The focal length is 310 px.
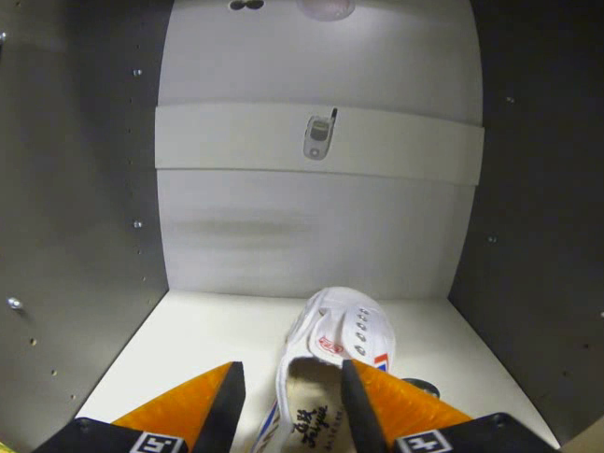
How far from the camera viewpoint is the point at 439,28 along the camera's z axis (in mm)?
253

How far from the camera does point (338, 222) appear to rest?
32.4 centimetres

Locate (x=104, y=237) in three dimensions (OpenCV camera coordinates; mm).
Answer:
(-163, 9, 216)

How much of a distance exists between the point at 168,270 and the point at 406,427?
33.2 centimetres

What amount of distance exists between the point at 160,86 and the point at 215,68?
0.064 meters

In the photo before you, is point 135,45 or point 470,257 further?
point 470,257

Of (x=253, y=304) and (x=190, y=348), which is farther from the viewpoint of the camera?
(x=253, y=304)

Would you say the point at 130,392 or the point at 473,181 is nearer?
the point at 130,392

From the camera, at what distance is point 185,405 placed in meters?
0.094

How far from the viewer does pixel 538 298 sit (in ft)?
0.655

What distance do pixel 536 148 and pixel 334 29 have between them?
0.241 m

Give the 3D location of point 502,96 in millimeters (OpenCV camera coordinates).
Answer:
(209, -157, 242)

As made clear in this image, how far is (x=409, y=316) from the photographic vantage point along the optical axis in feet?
1.066

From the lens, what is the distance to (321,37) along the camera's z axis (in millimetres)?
262

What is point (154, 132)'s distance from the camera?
0.935ft

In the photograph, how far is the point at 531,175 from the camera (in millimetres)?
217

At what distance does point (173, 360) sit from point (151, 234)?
0.505ft
